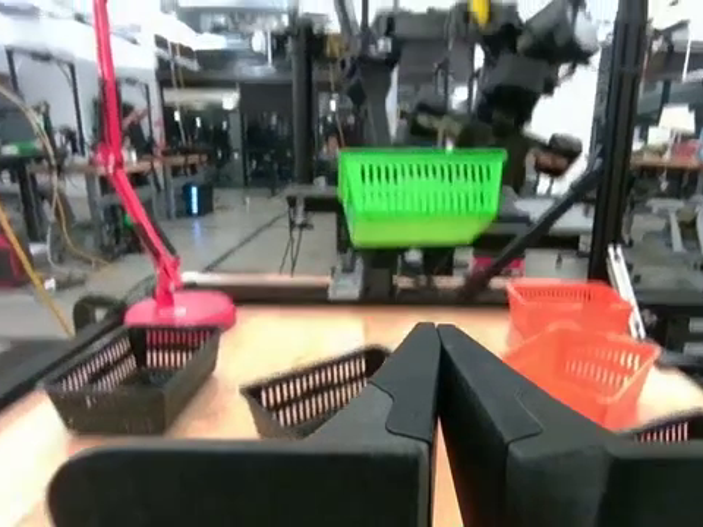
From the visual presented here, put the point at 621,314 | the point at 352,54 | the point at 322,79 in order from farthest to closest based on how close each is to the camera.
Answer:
the point at 322,79 > the point at 352,54 > the point at 621,314

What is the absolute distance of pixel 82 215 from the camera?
399.9cm

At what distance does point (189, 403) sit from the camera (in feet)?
1.633

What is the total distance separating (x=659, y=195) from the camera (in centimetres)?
363.8

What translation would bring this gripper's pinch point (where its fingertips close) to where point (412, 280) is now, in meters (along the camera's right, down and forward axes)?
(0.089, 0.009, 0.720)

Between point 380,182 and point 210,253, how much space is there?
3349 millimetres

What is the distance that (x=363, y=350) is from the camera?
48.2 centimetres

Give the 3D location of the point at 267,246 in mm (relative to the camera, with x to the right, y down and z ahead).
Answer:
(-671, -136, 3904)

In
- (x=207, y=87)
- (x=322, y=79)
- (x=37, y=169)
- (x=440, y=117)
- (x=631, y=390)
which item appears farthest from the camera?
(x=207, y=87)

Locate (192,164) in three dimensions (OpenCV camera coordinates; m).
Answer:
(-1.560, -0.977, 4.829)

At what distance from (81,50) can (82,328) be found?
431.6 centimetres

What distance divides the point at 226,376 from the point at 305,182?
0.718 meters

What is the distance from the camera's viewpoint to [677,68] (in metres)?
3.627

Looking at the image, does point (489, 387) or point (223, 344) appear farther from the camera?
point (223, 344)

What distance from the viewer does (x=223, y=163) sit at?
15.970 ft

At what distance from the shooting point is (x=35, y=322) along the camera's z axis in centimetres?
282.7

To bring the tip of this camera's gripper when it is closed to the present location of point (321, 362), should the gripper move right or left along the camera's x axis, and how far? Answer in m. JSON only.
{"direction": "left", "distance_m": 0.047}

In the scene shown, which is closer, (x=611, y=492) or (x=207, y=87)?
(x=611, y=492)

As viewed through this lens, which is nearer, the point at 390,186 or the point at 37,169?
the point at 390,186

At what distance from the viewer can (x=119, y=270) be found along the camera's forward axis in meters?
3.736

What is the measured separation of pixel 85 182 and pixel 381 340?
4.055 m

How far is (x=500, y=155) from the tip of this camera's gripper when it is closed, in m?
0.400

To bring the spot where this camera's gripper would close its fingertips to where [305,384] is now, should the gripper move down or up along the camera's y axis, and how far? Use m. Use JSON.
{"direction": "down", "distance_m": 0.093}

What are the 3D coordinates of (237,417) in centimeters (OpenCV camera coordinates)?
(-10.9, 15.0, 46.8)

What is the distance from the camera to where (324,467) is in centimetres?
3.5

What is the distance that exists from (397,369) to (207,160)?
16.683ft

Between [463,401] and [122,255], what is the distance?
4440 mm
